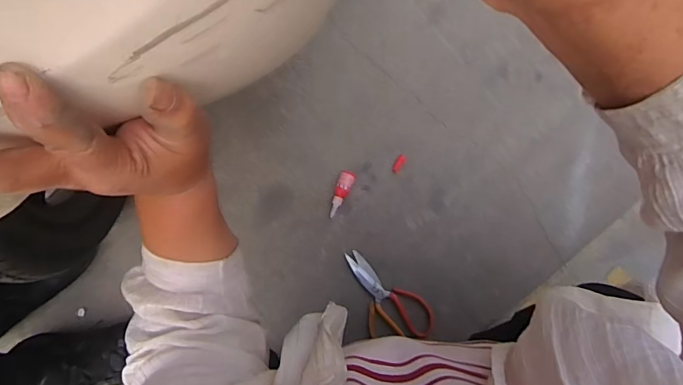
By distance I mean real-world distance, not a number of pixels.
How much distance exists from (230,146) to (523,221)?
1.905ft

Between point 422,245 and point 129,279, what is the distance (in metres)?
0.561

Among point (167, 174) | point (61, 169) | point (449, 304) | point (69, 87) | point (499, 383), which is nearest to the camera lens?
point (69, 87)

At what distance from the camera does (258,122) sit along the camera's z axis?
82.2 centimetres

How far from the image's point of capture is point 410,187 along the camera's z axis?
0.827 meters

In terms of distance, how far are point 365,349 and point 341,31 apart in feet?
2.080

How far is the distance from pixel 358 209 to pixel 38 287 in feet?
1.838

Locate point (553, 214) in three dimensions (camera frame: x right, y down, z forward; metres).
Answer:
(0.416, 0.042, 0.855)

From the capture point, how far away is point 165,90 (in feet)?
0.643

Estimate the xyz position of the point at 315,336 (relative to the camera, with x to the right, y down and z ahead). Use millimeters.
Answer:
(-23, 126, 382)

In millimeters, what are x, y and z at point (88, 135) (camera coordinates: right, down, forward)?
(-110, -25, 189)

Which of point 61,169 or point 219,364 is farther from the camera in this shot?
point 219,364

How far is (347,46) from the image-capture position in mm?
838

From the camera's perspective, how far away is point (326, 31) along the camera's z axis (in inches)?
32.74

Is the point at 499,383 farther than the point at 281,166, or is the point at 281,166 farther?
the point at 281,166

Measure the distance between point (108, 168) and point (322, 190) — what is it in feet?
1.996

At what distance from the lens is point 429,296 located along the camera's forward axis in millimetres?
810

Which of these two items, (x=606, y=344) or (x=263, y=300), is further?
(x=263, y=300)

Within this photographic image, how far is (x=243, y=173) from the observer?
0.843m

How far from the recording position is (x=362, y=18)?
83.3 cm

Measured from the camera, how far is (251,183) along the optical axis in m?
0.850

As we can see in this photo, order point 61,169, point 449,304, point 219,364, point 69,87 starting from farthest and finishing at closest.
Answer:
point 449,304 > point 219,364 > point 61,169 > point 69,87

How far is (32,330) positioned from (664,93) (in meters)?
0.936
